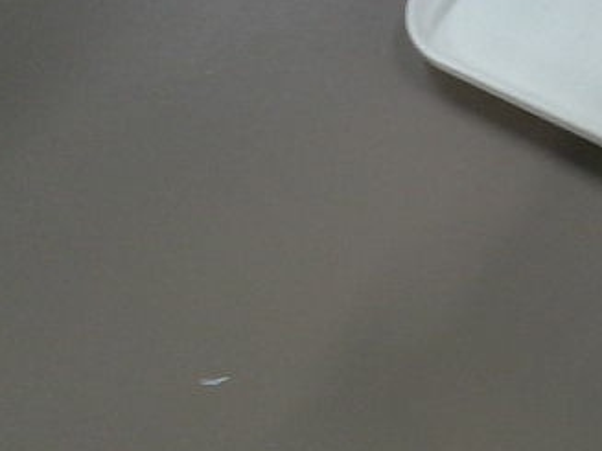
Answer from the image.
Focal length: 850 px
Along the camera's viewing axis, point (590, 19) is 358 mm out.
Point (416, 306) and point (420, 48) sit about 117 mm from each other.
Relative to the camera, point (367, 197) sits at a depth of 358 mm.
